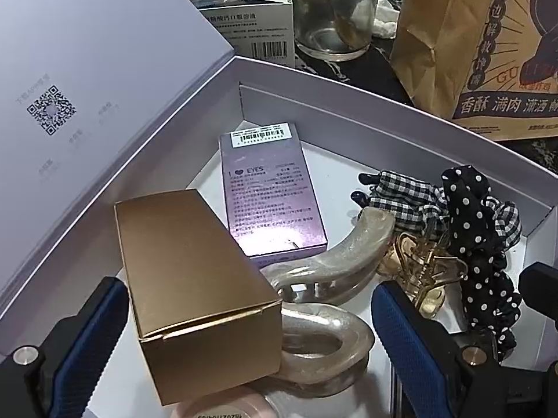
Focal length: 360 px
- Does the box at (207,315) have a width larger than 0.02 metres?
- Yes.
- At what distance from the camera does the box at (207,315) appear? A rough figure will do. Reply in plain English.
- 0.10 metres, roughly.
